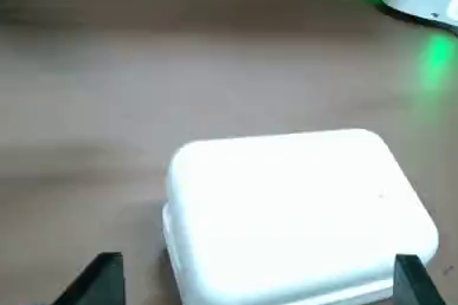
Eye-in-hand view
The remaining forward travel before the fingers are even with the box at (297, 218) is 1.0 inches.
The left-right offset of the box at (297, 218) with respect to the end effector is 0.5 inches right.
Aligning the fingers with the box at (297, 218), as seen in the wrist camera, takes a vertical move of 0.2 inches up.
